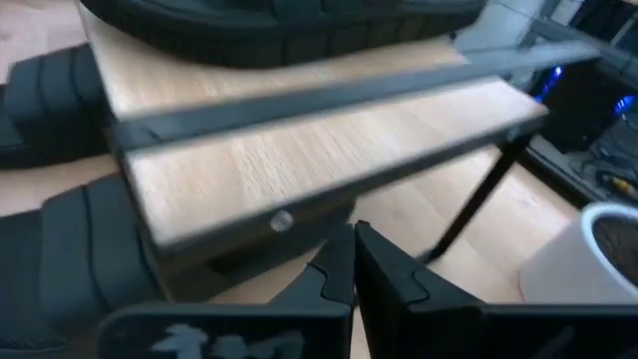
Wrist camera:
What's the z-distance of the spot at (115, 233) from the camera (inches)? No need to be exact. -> Somewhere near 7 in.
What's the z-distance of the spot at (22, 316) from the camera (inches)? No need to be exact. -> Somewhere near 7 in.
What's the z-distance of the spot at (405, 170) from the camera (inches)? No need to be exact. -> Somewhere near 5 in.
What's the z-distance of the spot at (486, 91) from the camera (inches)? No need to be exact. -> Somewhere near 6 in.
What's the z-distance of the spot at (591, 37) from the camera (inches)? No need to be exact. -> Somewhere near 76 in.
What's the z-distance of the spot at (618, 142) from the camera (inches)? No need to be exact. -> Somewhere near 81 in.
